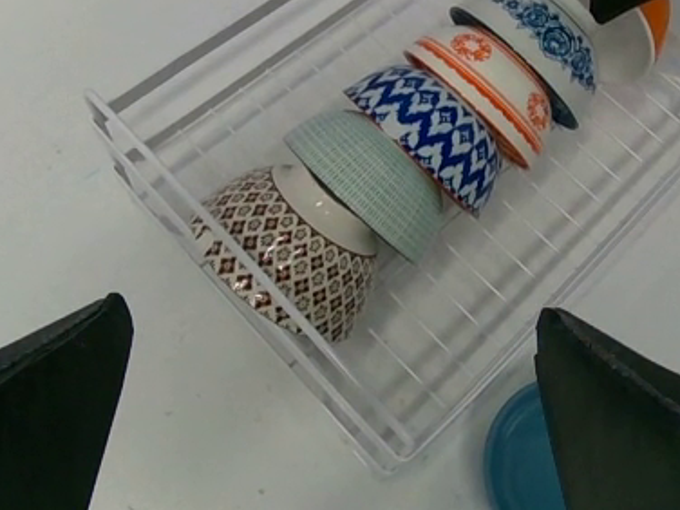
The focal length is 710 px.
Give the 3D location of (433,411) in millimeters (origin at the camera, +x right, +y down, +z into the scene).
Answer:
(61, 102, 466)

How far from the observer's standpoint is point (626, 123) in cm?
57.1

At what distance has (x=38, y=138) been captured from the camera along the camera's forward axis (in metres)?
0.518

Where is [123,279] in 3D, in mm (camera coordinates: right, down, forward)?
(-146, 16, 483)

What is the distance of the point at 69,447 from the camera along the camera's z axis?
12.2 cm

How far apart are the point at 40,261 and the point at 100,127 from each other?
0.413ft

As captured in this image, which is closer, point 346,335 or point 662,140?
point 346,335

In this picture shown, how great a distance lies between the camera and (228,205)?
1.233ft

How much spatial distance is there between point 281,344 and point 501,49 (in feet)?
0.767

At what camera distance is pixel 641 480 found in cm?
9.3

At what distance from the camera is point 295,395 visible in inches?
18.23

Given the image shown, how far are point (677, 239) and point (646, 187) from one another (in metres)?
0.048

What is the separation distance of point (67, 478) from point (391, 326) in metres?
0.373

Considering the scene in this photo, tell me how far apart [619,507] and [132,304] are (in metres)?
0.416

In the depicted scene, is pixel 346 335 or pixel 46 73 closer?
pixel 346 335

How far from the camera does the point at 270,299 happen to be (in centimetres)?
36.1

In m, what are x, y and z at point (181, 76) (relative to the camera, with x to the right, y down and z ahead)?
(-0.122, -0.138, 0.547)

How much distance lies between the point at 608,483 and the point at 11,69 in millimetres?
551

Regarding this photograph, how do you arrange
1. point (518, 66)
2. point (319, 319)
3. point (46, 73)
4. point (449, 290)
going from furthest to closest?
point (46, 73)
point (449, 290)
point (518, 66)
point (319, 319)

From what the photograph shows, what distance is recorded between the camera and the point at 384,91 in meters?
0.403

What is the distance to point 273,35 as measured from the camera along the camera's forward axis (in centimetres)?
57.1

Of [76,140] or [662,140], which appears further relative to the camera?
[662,140]

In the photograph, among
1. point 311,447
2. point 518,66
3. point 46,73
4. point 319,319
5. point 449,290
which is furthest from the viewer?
point 46,73
